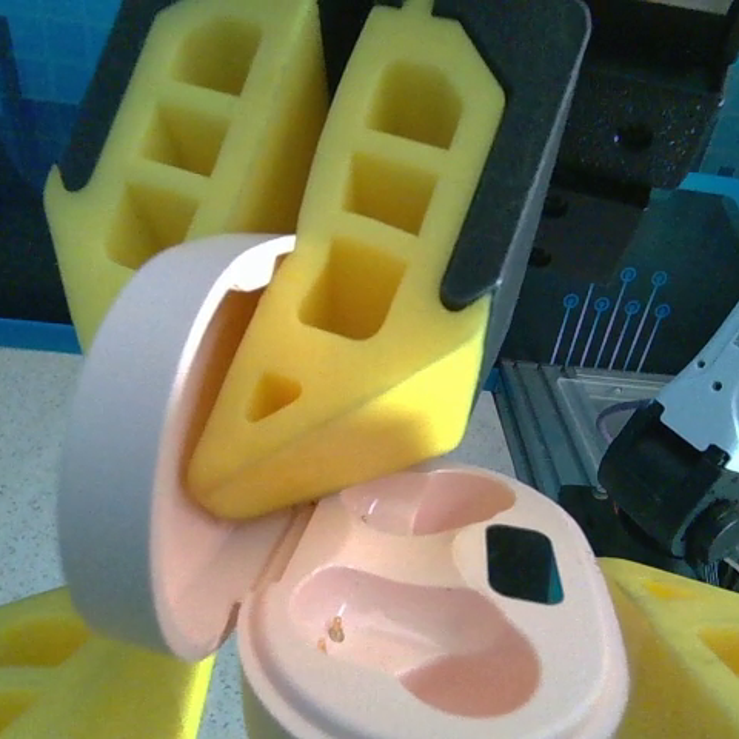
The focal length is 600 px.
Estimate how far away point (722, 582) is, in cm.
46.7
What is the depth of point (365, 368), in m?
0.06
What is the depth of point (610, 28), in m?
0.10
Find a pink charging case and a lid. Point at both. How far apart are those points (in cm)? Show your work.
Pink charging case: pixel (376, 630), depth: about 6.3 cm
Lid: pixel (125, 511), depth: about 4.8 cm
Offset in the image plane: about 2.5 cm
Depth offset = 6.3 - 4.8 = 1.5 cm
Total distance = sqrt(offset in the image plane^2 + depth offset^2) = sqrt(2.5^2 + 1.5^2) = 2.9 cm
